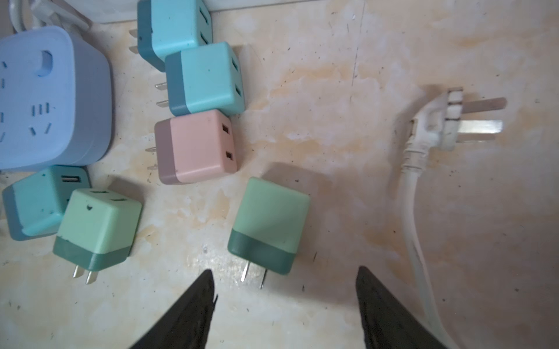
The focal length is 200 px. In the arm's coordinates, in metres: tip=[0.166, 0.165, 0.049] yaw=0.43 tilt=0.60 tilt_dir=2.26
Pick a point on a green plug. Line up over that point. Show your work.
Green plug: pixel (269, 223)
Spot straight below the gripper: (286, 268)
Gap right in the picture ~ -0.010 m
Gap up in the picture ~ 0.023 m
Picture right, in the arm's axes = (cos(yaw), sin(yaw)) = (cos(0.43), sin(0.43)) = (0.909, 0.417)
Picture up, in the arm's axes = (-sin(yaw), cos(yaw)) = (-0.417, 0.909)
Move = gap right * picture right + gap up * picture up = -0.010 * (0.909, 0.417) + 0.023 * (-0.417, 0.909) = (-0.019, 0.017) m
Goal = tip + move = (0.166, 0.165) + (-0.019, 0.017) = (0.147, 0.182) m
Length of the move = sqrt((-0.019)**2 + 0.017**2) = 0.025 m
Already lined up (within 0.02 m)? 0.025 >= 0.02, so no
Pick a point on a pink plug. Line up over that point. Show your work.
Pink plug: pixel (196, 146)
Spot straight below the gripper: (286, 268)
Gap right in the picture ~ -0.058 m
Gap up in the picture ~ 0.068 m
Picture right, in the arm's axes = (cos(yaw), sin(yaw)) = (cos(0.43), sin(0.43)) = (0.909, 0.417)
Picture up, in the arm's axes = (-sin(yaw), cos(yaw)) = (-0.417, 0.909)
Move = gap right * picture right + gap up * picture up = -0.058 * (0.909, 0.417) + 0.068 * (-0.417, 0.909) = (-0.081, 0.038) m
Goal = tip + move = (0.166, 0.165) + (-0.081, 0.038) = (0.085, 0.203) m
Length of the move = sqrt((-0.081)**2 + 0.038**2) = 0.089 m
Already lined up (within 0.02 m)? 0.089 >= 0.02, so no
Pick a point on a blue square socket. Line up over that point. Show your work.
Blue square socket: pixel (51, 99)
Spot straight below the gripper: (286, 268)
Gap right in the picture ~ -0.168 m
Gap up in the picture ~ 0.102 m
Picture right, in the arm's axes = (cos(yaw), sin(yaw)) = (cos(0.43), sin(0.43)) = (0.909, 0.417)
Picture up, in the arm's axes = (-sin(yaw), cos(yaw)) = (-0.417, 0.909)
Move = gap right * picture right + gap up * picture up = -0.168 * (0.909, 0.417) + 0.102 * (-0.417, 0.909) = (-0.195, 0.023) m
Goal = tip + move = (0.166, 0.165) + (-0.195, 0.023) = (-0.029, 0.188) m
Length of the move = sqrt((-0.195)**2 + 0.023**2) = 0.196 m
Already lined up (within 0.02 m)? 0.196 >= 0.02, so no
